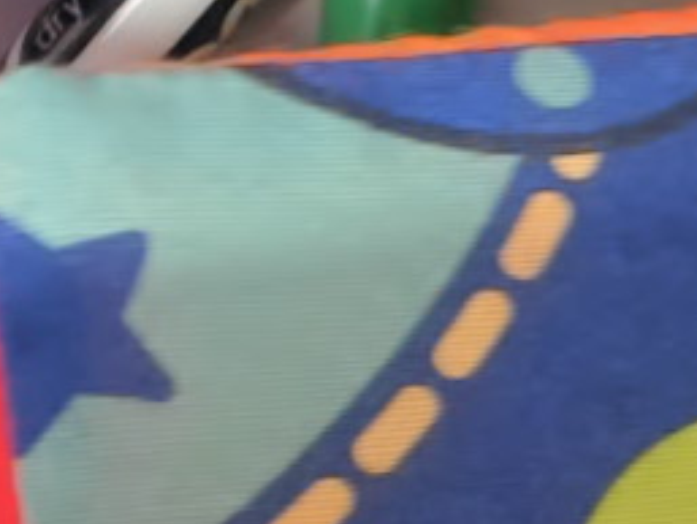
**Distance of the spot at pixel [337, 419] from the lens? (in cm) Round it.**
9 cm

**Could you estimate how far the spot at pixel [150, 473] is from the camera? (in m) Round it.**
0.09 m

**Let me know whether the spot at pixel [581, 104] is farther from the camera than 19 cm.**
no

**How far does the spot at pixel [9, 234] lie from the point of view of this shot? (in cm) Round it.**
9 cm

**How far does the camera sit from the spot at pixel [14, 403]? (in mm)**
92 mm

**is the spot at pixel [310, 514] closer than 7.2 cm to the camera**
no

